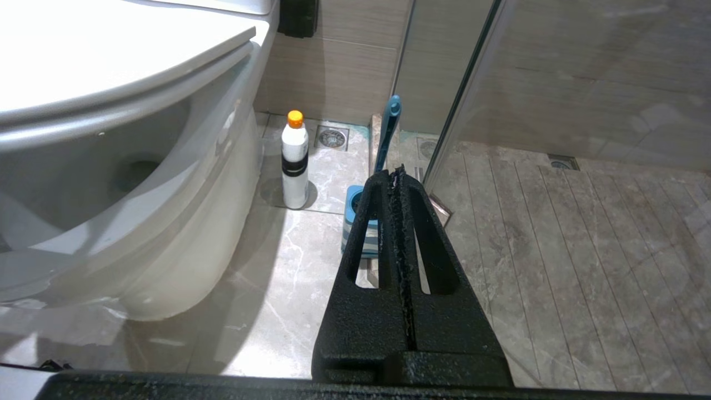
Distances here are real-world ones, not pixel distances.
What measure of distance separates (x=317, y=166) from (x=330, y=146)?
0.320ft

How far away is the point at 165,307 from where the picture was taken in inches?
26.46

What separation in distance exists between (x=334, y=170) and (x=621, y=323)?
798 millimetres

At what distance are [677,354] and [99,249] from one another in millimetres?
1070

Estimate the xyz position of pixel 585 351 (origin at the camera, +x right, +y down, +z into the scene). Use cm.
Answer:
(48.1, 31.7, 73.7)

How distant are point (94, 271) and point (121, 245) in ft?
0.129

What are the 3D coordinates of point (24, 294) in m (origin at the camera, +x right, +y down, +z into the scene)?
(-0.348, 0.098, 0.367)

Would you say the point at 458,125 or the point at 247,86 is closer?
the point at 458,125

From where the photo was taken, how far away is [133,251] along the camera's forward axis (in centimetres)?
43.4

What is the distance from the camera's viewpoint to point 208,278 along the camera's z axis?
0.732 m

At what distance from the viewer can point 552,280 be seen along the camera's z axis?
855 millimetres

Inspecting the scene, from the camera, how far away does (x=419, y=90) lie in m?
1.031

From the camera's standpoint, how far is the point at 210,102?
1.820ft

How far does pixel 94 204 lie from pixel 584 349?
0.991 m

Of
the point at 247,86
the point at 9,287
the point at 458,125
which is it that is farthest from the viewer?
the point at 247,86

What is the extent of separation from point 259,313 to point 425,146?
637 millimetres

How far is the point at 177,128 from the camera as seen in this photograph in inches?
25.51

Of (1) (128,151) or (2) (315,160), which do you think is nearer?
(1) (128,151)

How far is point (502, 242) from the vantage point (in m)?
0.891

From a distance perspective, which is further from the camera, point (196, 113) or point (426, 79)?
point (426, 79)

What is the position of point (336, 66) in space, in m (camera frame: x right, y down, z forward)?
(-0.058, -0.386, 1.017)

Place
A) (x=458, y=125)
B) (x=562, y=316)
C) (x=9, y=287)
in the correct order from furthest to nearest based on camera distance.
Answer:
1. (x=562, y=316)
2. (x=458, y=125)
3. (x=9, y=287)

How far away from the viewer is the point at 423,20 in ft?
2.879
